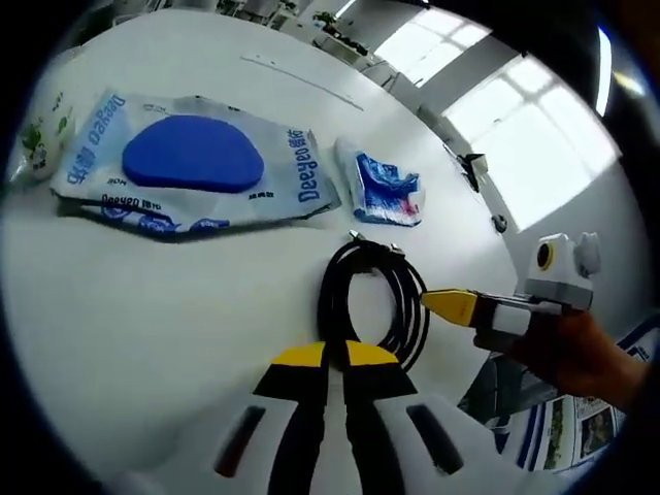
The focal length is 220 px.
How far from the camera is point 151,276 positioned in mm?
85

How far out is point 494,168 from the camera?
187.2 cm

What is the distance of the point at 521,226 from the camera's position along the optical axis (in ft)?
5.518

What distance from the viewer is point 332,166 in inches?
9.12

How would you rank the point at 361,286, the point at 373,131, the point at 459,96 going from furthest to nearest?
the point at 459,96 → the point at 373,131 → the point at 361,286

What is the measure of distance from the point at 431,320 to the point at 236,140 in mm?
260

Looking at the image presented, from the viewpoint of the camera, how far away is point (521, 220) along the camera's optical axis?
1.677 meters

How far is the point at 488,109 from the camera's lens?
5.825 ft

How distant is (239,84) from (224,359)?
301mm

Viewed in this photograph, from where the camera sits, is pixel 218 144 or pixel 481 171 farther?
pixel 481 171

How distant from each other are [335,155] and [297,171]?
0.098 metres

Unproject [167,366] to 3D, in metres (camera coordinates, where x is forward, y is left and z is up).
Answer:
(0.071, 0.084, -0.059)

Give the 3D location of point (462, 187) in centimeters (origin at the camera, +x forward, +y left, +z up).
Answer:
(82.7, -55.8, 26.4)

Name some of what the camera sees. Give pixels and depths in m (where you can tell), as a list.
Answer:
- coiled black cable [374,298]
- wipes pack [196,165]: 0.116 m
- small blue-and-white packet [386,189]: 0.252 m
- white table [124,330]

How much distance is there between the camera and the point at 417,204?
0.959 ft

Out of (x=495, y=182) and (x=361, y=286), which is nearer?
(x=361, y=286)

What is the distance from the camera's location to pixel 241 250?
5.01 inches

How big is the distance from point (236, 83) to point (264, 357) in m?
0.305
